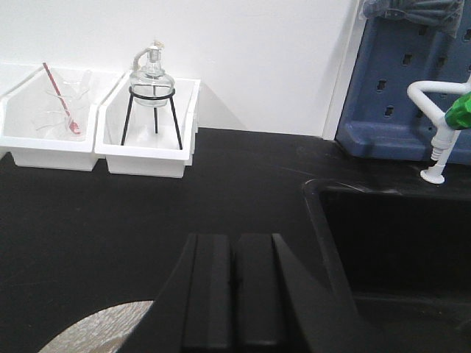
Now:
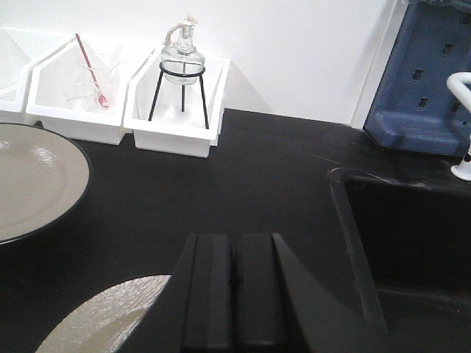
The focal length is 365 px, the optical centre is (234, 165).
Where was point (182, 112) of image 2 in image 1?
[156, 134]
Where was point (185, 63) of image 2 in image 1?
[154, 86]
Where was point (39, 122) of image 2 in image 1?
[8, 153]
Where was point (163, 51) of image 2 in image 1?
[132, 76]
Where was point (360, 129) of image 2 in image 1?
[332, 140]
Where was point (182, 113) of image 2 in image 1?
[156, 135]
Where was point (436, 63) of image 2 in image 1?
[397, 73]
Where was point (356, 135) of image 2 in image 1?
[328, 146]
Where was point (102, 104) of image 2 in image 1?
[74, 130]
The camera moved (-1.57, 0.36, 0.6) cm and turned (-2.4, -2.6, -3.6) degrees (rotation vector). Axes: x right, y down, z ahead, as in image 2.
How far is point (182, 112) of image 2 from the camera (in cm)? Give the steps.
Same point in image 1: (156, 134)
Lens distortion: small
Corrected for the turn = (156, 134) rotated by (2.4, 2.6, 3.6) degrees = (175, 115)
Parallax in x = 175 - 182 = -7 px, too small to triangulate
Estimated depth ≈ 77.4 cm
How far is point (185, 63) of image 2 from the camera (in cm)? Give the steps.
Same point in image 1: (154, 86)
Lens distortion: small
Corrected for the turn = (154, 86) rotated by (2.4, 2.6, 3.6) degrees = (176, 66)
Parallax in x = 176 - 185 = -9 px, too small to triangulate
Estimated depth ≈ 62.2 cm
